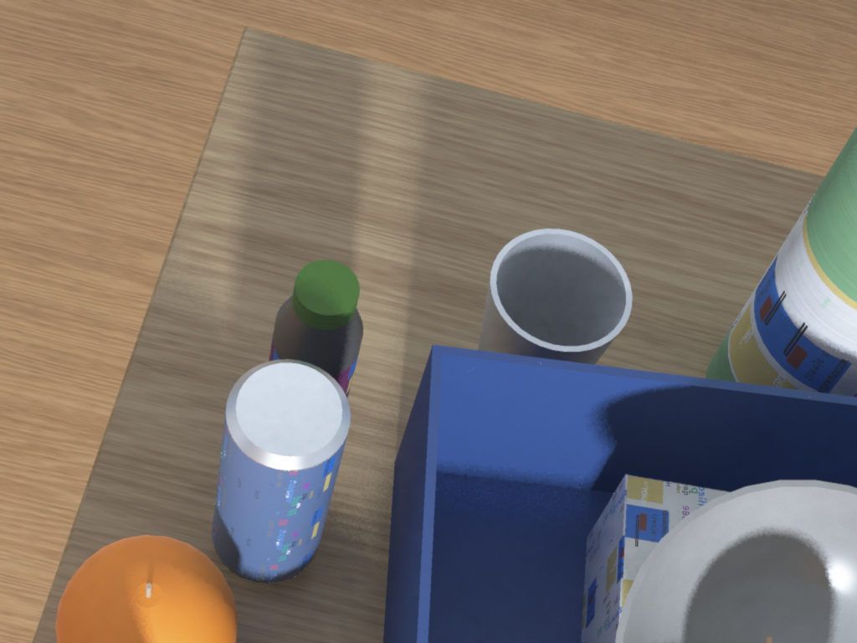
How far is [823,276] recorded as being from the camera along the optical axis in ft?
2.42

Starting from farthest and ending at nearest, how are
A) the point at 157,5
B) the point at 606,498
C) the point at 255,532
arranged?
the point at 157,5, the point at 606,498, the point at 255,532

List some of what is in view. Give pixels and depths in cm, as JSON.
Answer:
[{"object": "can", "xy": [278, 469], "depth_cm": 66.7}]

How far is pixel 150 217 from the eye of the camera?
5.938 feet

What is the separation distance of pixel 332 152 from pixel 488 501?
23.0 centimetres

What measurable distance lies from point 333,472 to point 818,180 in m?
0.41

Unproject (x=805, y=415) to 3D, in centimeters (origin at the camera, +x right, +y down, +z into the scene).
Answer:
(17.7, 4.4, 75.2)

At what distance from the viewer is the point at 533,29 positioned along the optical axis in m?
2.05

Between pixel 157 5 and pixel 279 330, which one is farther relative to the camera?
pixel 157 5

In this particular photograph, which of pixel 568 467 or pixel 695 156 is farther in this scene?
pixel 695 156

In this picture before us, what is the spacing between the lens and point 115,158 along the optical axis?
184.3 centimetres

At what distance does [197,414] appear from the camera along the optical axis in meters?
0.82

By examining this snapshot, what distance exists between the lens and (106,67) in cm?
191.0

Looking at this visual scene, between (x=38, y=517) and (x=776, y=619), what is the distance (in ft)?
3.44

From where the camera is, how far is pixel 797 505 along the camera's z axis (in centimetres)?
69.2

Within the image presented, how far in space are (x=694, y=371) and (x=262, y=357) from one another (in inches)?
9.32

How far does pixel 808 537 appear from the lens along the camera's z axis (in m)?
0.70

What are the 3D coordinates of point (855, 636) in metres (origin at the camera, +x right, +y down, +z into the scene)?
(0.189, 0.139, 0.709)
